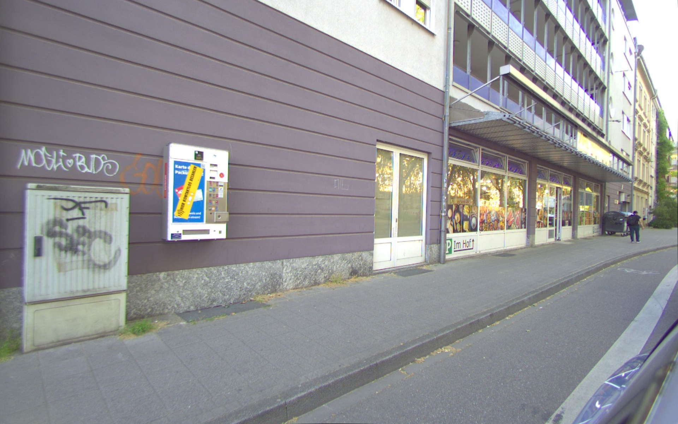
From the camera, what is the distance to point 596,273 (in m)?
8.65

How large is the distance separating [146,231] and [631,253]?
582 inches

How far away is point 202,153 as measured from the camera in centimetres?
402

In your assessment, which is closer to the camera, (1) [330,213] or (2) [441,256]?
(1) [330,213]

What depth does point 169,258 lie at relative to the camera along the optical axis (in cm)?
403

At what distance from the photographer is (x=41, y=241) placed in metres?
2.96

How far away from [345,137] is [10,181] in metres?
4.33

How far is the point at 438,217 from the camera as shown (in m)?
8.09

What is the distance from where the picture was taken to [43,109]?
326cm

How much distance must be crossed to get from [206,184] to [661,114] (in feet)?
191

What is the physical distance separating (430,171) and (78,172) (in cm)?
652

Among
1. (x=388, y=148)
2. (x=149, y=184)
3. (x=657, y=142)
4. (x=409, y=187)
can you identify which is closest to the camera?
(x=149, y=184)

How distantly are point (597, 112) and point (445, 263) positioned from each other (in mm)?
18141

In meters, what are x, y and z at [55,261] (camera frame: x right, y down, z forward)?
(-2.45, 0.46, 3.07)

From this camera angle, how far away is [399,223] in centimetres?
737

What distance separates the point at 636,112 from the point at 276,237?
36.7 meters

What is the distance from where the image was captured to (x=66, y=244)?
3122 mm

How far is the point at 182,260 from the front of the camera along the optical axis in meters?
4.13

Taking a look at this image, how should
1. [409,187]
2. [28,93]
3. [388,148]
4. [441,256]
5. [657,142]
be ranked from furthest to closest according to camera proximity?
[657,142], [441,256], [409,187], [388,148], [28,93]

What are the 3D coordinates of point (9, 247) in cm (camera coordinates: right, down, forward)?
(-288, 33, 311)

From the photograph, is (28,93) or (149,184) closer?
(28,93)

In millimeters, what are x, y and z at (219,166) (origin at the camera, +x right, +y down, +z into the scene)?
(-1363, -477, 4166)

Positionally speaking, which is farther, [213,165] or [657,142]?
[657,142]
